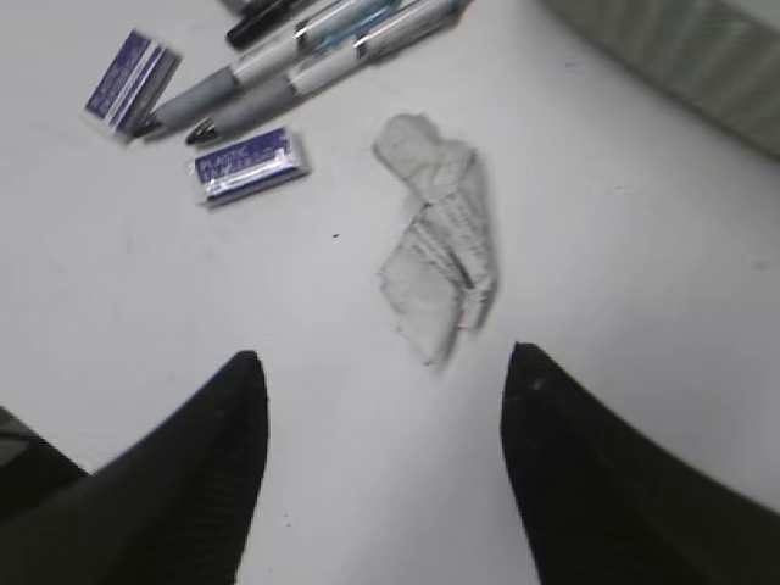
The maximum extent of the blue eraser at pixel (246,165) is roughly 2in.
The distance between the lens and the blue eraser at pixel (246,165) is 10in.
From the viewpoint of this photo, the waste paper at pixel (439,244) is 9in away.
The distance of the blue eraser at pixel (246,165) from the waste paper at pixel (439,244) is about 3in.
